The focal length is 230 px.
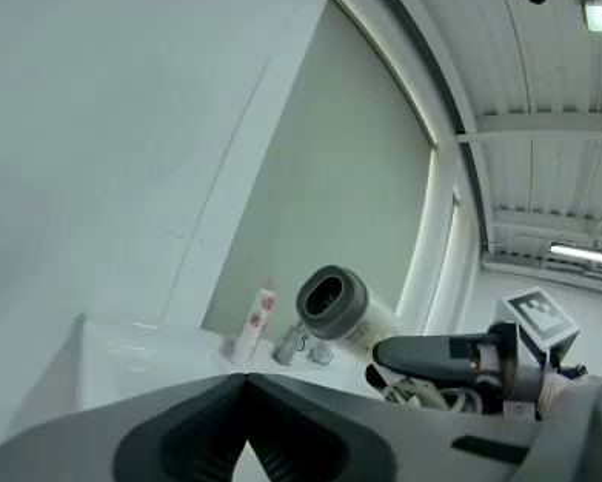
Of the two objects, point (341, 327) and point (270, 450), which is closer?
point (270, 450)

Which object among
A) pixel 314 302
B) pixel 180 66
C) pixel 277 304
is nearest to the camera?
pixel 314 302

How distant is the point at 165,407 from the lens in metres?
0.059

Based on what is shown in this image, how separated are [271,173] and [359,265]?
0.660 meters

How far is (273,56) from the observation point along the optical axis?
1.851 feet

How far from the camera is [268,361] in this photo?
56.6cm

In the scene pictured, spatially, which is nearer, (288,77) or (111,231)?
(111,231)

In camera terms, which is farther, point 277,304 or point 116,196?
point 277,304

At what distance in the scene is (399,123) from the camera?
4.770 feet

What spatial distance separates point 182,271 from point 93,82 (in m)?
0.429

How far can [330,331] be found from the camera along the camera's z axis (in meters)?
0.197

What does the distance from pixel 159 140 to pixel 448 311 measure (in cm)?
274.3

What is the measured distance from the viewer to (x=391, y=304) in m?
1.529

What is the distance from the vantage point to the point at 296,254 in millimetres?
858

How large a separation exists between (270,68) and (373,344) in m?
0.675

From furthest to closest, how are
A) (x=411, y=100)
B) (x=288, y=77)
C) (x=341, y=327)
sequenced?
(x=411, y=100) → (x=288, y=77) → (x=341, y=327)

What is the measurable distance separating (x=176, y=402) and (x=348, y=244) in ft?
3.469

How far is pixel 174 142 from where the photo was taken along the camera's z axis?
1.344 feet

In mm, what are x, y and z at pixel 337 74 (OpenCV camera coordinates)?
(203, -770, 1000)

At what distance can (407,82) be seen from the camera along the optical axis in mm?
1454

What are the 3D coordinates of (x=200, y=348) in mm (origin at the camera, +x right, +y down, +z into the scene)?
(-213, 240, 444)

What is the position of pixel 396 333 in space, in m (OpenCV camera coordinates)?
(0.099, 0.090, 0.224)

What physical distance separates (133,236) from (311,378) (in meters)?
0.590
